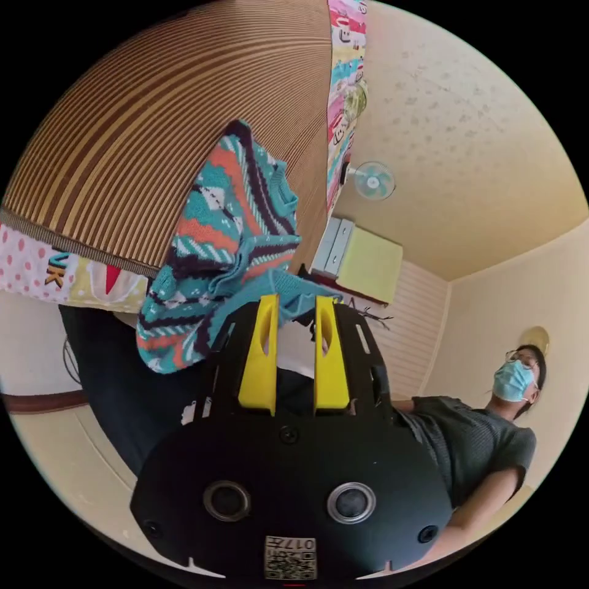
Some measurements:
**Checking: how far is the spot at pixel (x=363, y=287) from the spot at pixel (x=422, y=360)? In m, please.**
1.76 m

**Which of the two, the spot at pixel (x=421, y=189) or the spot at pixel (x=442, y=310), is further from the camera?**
the spot at pixel (x=442, y=310)

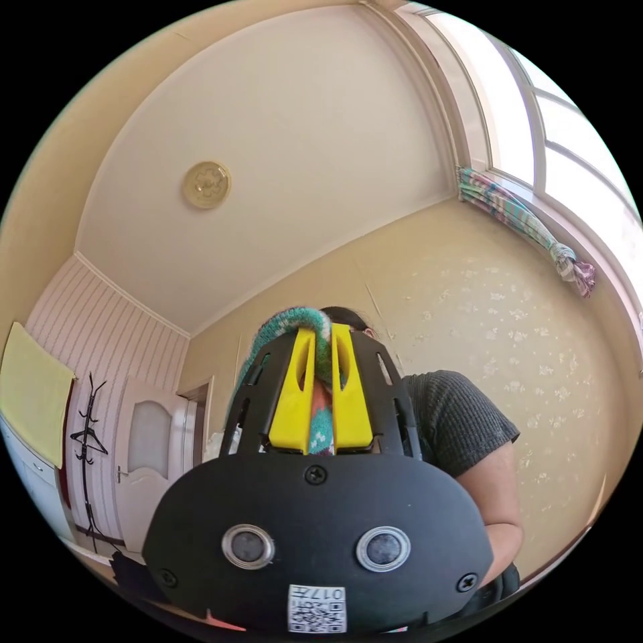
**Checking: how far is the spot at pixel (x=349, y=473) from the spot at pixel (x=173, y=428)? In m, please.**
2.68 m

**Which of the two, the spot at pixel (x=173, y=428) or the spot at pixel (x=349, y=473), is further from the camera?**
the spot at pixel (x=173, y=428)

